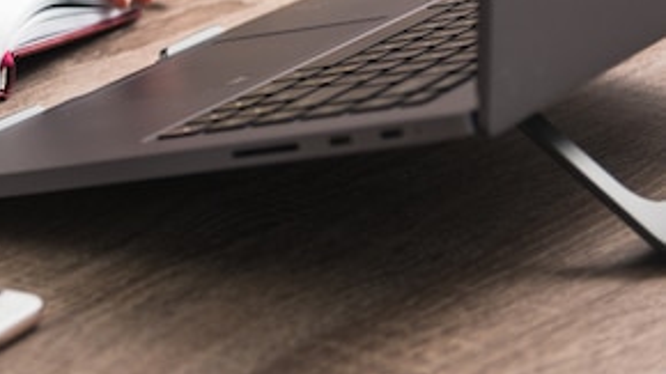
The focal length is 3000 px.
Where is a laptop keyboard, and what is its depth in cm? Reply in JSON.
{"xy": [361, 76], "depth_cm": 92.1}
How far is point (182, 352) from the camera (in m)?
0.85
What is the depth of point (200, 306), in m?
0.88
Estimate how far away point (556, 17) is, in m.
0.86
